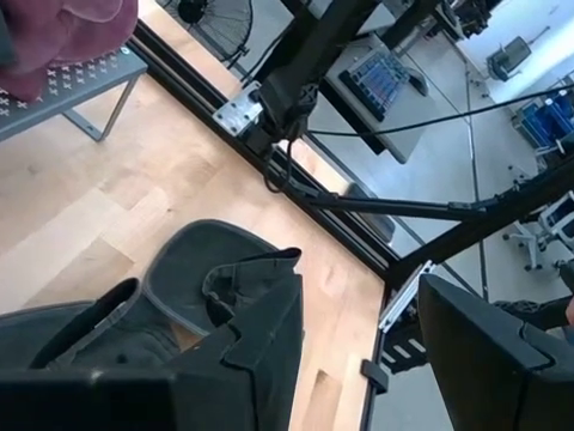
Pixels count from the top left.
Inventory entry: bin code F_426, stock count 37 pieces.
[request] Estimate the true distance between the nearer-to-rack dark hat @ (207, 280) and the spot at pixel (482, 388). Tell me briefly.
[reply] approx 45.0 cm
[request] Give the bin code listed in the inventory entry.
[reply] F_426
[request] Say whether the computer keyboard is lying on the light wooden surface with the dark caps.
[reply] No, it isn't
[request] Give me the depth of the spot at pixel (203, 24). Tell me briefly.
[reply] Its depth is about 196.9 cm.
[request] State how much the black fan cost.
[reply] Can't tell from the photo
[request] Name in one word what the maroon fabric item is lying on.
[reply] Rack
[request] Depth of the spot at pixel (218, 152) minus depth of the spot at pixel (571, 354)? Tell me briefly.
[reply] by 60.8 cm
